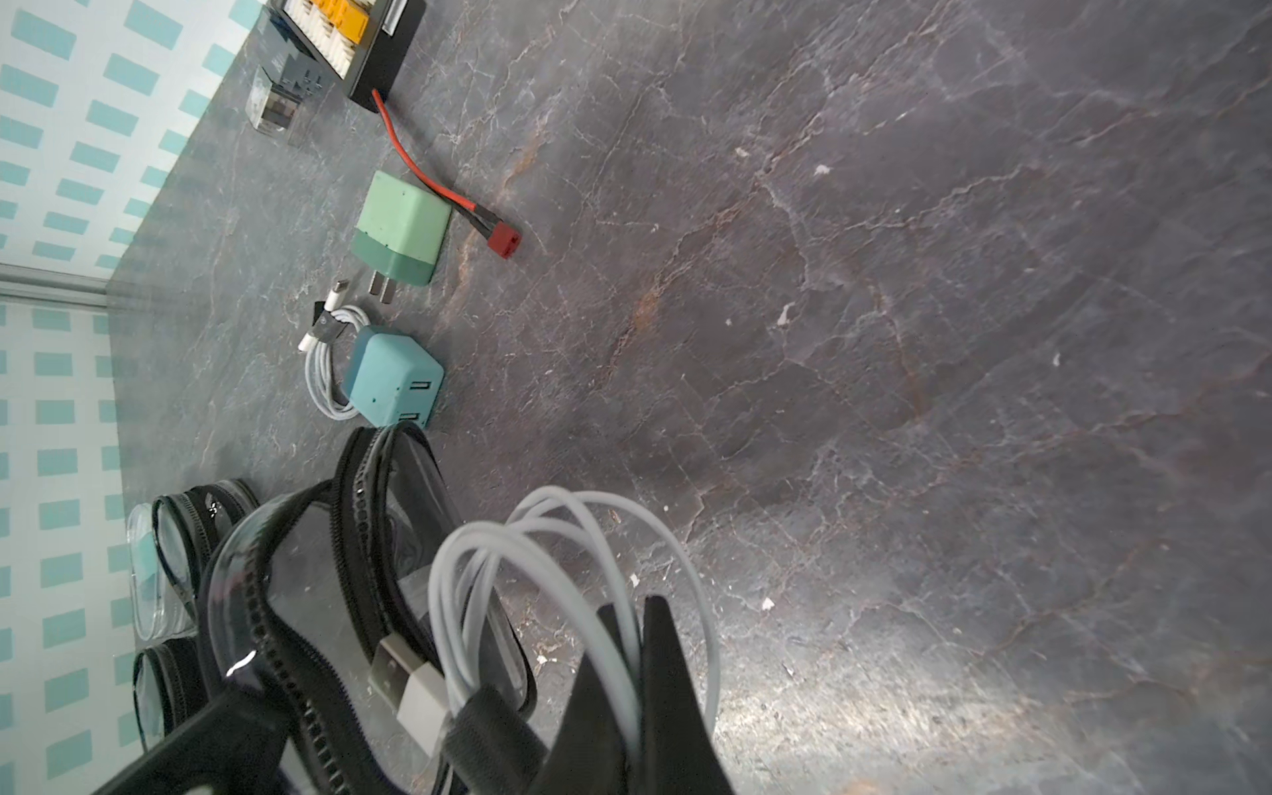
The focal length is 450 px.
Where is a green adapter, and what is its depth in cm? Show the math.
Position in the image: (404, 219)
Edges: (356, 227), (438, 256)
Apparent size = sqrt((438 - 356)**2 + (256 - 227)**2) = 87 px
True size ~ 4.5 cm
Depth = focal length * true size / apparent size = 450 * 4.5 / 87 = 23.3 cm
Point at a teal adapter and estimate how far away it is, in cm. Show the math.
Position in the image: (395, 373)
Edges: (349, 366), (437, 394)
Apparent size = sqrt((437 - 349)**2 + (394 - 366)**2) = 92 px
True size ~ 4.8 cm
Depth = focal length * true size / apparent size = 450 * 4.8 / 92 = 23.5 cm
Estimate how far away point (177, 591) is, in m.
0.34
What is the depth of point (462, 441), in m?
0.24
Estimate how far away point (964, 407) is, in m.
0.13
